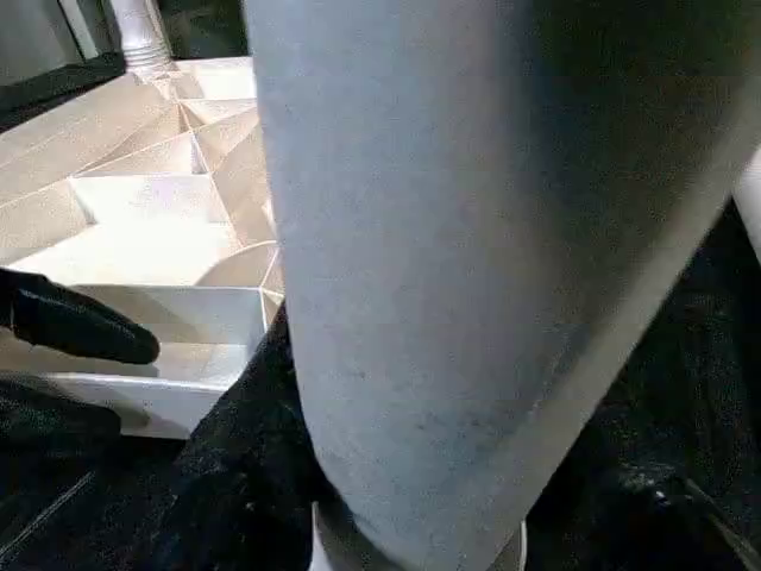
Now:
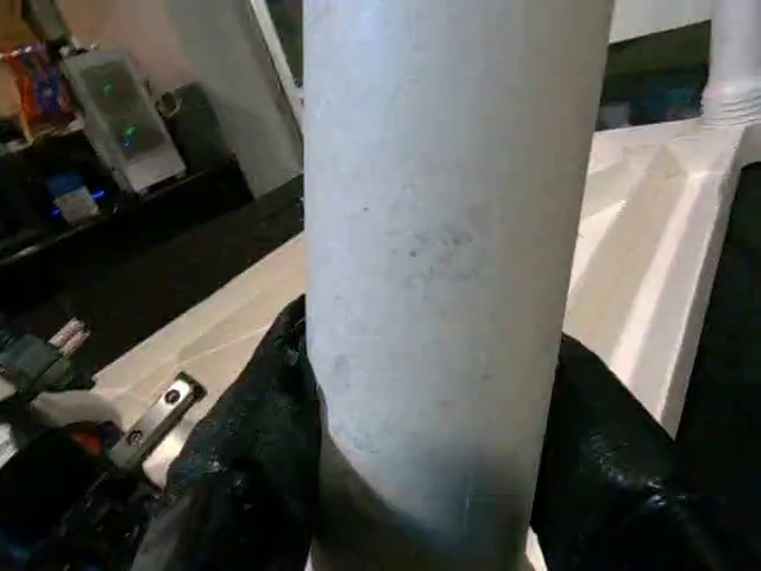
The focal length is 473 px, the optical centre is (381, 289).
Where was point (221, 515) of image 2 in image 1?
on the gripper
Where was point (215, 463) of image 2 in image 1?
on the gripper
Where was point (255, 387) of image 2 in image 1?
on the gripper
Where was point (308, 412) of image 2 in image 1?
on the gripper
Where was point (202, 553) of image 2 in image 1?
on the gripper
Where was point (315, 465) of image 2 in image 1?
on the gripper
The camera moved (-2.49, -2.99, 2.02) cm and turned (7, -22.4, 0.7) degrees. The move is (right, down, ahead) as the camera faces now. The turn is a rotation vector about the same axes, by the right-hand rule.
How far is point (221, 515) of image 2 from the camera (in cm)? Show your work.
Same point in image 1: it moves with the camera, so can't triangulate
Depth by eye ≈ 5.5 cm
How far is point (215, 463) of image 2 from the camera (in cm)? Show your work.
Same point in image 1: it moves with the camera, so can't triangulate
Depth by eye ≈ 6.1 cm
